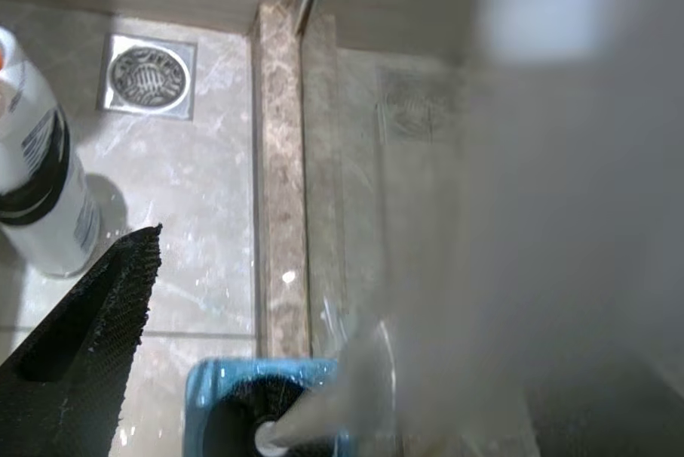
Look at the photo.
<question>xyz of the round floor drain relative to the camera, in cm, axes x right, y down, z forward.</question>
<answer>(-14.5, -23.1, 54.3)</answer>
